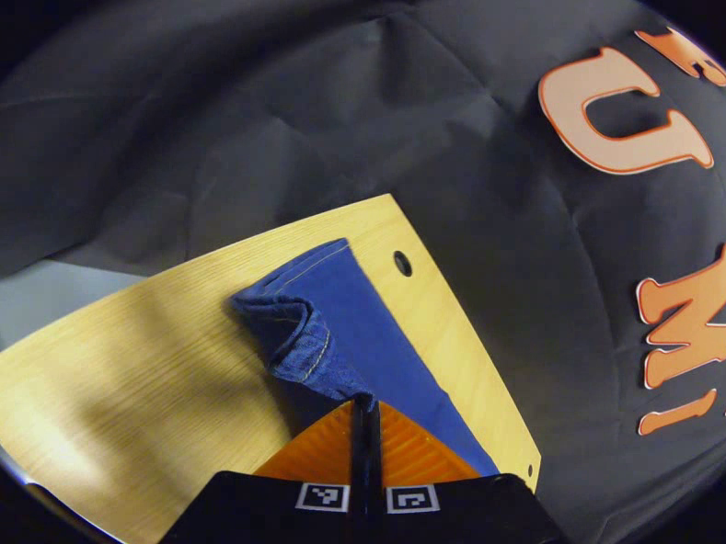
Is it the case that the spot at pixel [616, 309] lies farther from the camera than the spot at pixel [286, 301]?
yes
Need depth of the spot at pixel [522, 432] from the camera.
665 millimeters
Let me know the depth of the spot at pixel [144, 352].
180 millimeters
